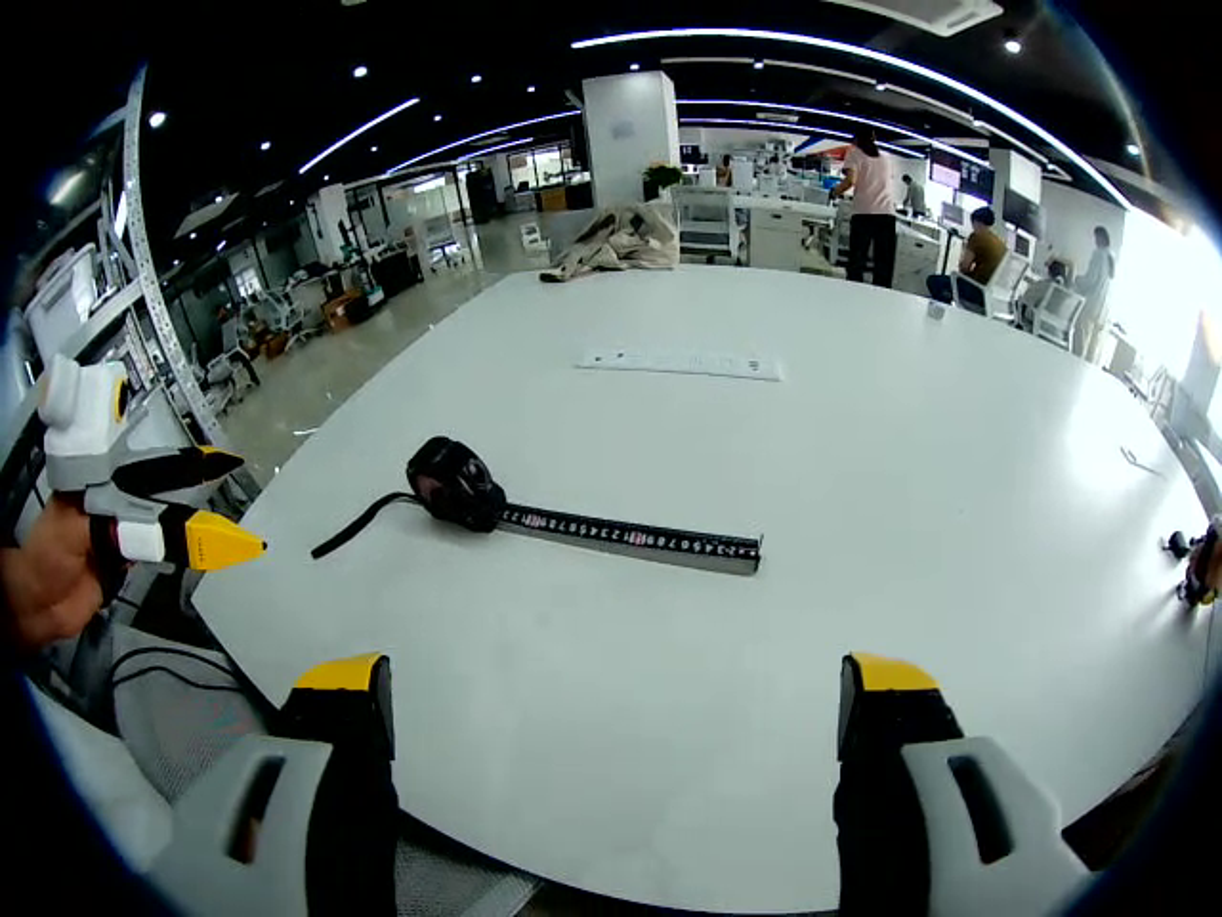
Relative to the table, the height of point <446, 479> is 0.07m.
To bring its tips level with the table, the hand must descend 0.16m.
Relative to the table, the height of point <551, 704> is 0.00m.
